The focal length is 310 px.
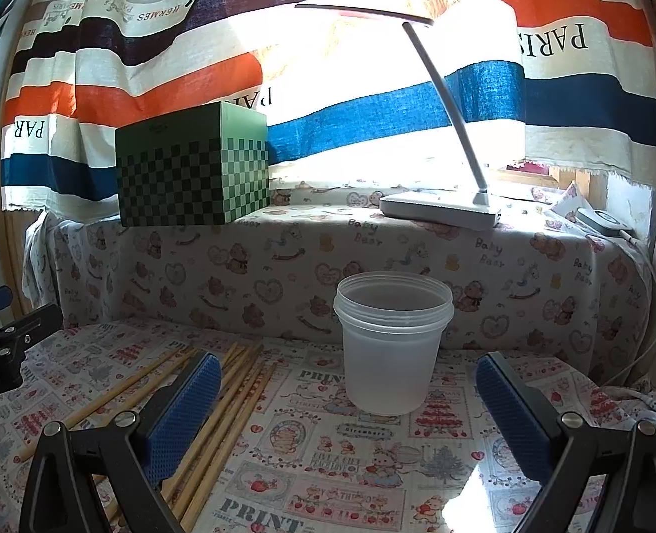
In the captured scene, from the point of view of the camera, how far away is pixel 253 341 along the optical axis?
358 mm

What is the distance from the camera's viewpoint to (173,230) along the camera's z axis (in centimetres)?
35.0

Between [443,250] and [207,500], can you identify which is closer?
[207,500]

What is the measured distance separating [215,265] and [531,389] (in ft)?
1.136

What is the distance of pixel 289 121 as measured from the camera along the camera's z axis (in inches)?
16.43

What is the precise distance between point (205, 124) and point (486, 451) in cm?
39.6

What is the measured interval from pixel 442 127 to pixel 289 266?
257 millimetres

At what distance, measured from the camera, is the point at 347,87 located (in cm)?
36.9

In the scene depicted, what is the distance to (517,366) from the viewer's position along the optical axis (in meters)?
0.273

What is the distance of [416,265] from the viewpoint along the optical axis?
30.9 cm

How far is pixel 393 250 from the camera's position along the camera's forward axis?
308 mm

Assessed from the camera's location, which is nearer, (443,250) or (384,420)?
(384,420)

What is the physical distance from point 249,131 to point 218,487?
1.199 feet

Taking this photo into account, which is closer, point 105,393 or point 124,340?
point 105,393

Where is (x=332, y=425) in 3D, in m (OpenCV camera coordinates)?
(0.002, 0.131, 0.228)

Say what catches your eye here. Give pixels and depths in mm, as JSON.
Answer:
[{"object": "white desk lamp", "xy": [442, 205], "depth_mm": 290}, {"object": "chopsticks", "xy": [220, 418], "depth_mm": 227}]

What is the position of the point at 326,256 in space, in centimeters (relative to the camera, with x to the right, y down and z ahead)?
(-0.2, -1.1, 32.3)

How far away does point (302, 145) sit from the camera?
0.420m
